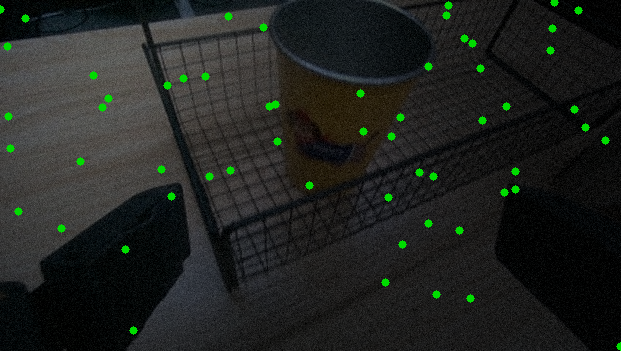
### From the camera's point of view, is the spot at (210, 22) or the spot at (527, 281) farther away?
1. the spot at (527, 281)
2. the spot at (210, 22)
2

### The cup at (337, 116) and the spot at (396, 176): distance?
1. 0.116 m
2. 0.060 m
1

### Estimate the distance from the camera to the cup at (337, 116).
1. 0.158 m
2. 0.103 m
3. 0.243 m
1

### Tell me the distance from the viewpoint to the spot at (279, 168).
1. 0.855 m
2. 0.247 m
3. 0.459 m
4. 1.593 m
2

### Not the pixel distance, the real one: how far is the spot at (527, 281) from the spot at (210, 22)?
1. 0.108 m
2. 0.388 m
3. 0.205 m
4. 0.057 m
2

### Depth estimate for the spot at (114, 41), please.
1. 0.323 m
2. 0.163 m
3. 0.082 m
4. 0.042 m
1

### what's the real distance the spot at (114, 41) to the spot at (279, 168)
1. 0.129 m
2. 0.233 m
2

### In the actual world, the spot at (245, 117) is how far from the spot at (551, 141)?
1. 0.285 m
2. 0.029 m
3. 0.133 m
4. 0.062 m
1

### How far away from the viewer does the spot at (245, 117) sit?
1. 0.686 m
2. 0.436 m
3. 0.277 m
3

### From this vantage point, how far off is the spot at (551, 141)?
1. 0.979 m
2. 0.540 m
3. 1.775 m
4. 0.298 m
4

